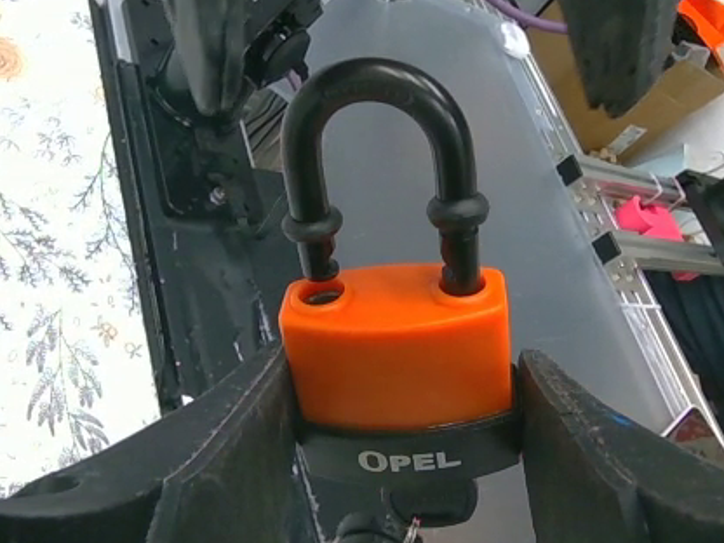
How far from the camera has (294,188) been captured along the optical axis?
115 millimetres

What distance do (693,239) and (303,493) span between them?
29.26 inches

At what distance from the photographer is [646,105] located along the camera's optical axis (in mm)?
1921

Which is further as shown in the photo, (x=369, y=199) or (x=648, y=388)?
(x=648, y=388)

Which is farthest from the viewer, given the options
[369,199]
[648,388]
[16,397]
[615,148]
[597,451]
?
[615,148]

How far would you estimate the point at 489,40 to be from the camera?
2.820 feet

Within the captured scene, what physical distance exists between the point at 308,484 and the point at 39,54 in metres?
0.324

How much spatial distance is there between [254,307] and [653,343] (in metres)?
0.476

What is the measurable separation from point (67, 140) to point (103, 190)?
0.040 m

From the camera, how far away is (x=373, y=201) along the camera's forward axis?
1.870 feet

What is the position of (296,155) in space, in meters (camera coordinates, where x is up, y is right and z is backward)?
(0.019, -0.010, -0.111)

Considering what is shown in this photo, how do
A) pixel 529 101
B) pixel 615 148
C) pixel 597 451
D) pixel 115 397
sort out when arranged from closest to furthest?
pixel 597 451, pixel 115 397, pixel 529 101, pixel 615 148

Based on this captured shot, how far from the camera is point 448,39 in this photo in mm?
795

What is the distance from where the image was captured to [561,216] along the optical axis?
74.1cm

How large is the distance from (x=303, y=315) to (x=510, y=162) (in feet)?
2.119

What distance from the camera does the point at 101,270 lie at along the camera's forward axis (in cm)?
40.1

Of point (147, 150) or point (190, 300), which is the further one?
point (147, 150)

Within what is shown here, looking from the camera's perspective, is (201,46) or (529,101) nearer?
(201,46)

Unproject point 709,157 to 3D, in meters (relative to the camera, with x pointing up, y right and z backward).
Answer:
(0.358, 1.089, -2.057)

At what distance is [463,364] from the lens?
0.401 ft

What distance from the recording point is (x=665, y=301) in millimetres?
925

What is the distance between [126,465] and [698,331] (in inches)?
39.42

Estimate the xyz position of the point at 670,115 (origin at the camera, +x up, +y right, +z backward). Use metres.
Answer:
(0.465, 0.921, -1.965)
